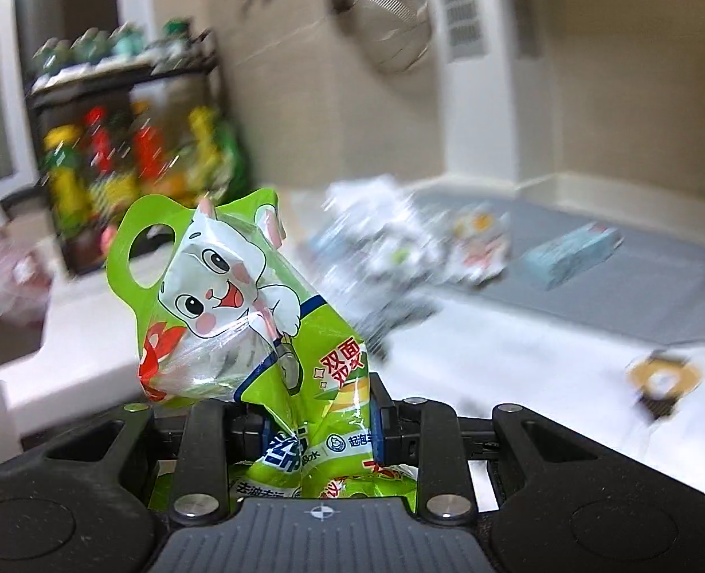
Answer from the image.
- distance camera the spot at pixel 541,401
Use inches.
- About 9.9 in
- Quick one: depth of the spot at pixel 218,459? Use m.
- About 0.069 m
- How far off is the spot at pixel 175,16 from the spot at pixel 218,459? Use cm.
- About 110.5 cm
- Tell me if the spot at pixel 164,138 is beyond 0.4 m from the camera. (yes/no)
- Yes
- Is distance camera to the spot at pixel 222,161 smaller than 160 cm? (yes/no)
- Yes
